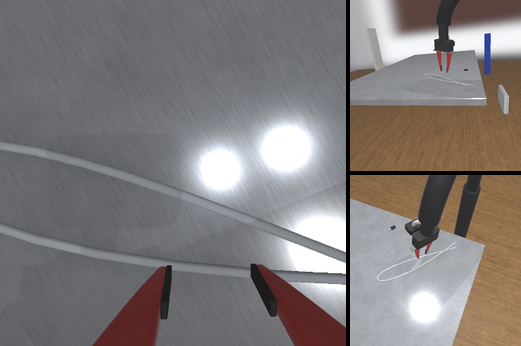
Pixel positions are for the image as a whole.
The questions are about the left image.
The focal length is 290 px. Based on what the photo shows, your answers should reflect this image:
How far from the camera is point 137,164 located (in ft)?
0.57

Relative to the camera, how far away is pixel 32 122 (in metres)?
0.18

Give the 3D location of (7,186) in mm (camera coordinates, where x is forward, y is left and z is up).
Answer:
(188, 103, -9)

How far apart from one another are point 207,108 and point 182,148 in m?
0.03

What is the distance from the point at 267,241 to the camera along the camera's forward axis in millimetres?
161

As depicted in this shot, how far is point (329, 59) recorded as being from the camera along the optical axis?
0.494 feet

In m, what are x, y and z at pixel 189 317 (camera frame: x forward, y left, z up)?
(0.171, -0.010, -0.086)

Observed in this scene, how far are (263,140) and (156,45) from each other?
83mm

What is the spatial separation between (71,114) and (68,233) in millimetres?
73

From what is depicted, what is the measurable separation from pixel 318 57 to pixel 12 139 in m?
0.19

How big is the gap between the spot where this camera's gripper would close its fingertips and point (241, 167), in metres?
0.07

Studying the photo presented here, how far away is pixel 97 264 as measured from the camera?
0.590ft

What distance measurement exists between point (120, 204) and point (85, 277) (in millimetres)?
52

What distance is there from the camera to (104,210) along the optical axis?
17.7 centimetres

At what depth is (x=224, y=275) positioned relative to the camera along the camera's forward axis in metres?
0.16

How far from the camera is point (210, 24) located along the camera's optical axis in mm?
161

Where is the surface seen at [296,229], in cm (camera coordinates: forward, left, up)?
(15.8, -7.0, -3.2)

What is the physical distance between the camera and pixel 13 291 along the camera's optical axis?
7.50 inches

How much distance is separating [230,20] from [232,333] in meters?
0.18
